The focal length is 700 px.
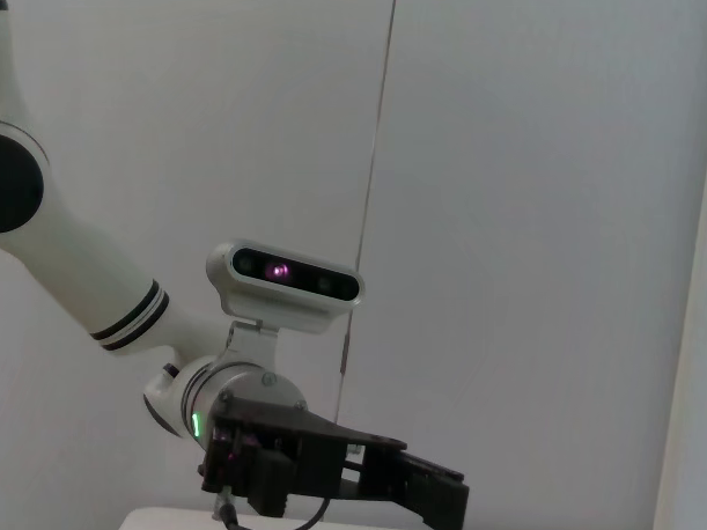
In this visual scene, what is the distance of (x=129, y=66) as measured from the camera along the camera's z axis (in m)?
0.683

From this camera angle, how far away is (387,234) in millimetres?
718

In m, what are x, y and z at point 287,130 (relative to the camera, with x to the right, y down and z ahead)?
(-0.066, -0.135, 0.702)

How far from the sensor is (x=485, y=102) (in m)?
0.717

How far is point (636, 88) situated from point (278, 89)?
0.367 meters

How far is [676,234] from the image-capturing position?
0.735 meters

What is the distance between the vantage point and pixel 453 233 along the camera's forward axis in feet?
2.373

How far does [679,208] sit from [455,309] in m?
0.257

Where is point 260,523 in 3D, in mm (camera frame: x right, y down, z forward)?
(-91, 255, 698)

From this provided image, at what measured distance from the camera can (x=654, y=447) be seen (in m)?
0.750

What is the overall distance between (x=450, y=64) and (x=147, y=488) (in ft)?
1.715

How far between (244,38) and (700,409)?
0.584m

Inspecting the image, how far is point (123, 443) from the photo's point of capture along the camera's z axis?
701mm

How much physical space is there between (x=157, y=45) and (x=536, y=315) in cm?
46.6

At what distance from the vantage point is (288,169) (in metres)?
0.704

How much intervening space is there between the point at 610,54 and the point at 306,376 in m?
0.453

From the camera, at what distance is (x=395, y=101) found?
0.710m

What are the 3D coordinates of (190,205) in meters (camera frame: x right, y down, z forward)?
(-0.161, -0.059, 0.697)
